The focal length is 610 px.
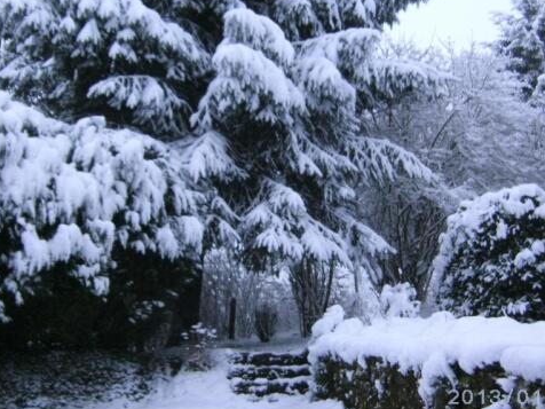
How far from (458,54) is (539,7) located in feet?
21.2

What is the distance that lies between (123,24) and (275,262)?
4394 millimetres

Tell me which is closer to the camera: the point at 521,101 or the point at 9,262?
the point at 9,262

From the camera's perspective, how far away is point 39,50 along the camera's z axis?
998 cm

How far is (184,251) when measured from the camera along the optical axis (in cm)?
810

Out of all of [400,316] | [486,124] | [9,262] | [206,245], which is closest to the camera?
[9,262]

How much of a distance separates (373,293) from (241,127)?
4.02 metres

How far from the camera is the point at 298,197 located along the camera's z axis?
9.19m

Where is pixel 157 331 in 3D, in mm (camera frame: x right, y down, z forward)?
(-1682, 1859, 8946)

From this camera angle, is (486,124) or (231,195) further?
(486,124)

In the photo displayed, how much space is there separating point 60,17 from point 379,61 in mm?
5248

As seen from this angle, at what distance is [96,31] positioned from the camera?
9027mm

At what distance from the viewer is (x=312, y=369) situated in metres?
7.66

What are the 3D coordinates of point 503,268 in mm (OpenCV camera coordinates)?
(2443, 679, 6357)

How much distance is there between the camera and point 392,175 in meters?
10.9

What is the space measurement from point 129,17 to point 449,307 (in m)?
6.03

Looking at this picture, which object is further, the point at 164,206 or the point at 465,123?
the point at 465,123

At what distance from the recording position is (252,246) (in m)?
9.37

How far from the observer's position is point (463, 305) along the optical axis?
22.5 ft

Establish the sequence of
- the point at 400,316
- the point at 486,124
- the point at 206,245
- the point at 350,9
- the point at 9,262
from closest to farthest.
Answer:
the point at 9,262, the point at 400,316, the point at 206,245, the point at 350,9, the point at 486,124

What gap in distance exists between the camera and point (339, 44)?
968cm

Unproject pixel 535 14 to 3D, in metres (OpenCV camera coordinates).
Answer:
(8.79, -6.36, 19.93)

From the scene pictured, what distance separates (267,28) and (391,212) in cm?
551
